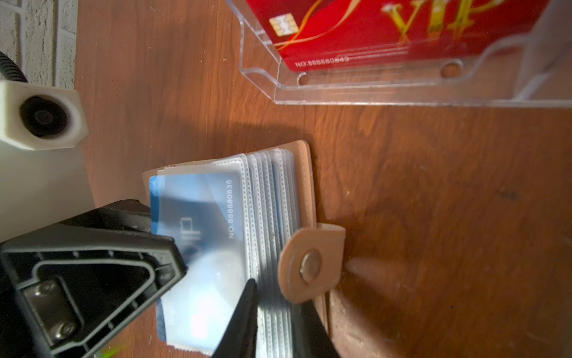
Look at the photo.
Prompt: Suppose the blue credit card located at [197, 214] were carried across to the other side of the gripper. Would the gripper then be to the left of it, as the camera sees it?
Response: Yes

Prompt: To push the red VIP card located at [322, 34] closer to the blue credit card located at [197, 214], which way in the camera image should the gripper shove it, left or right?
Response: Left

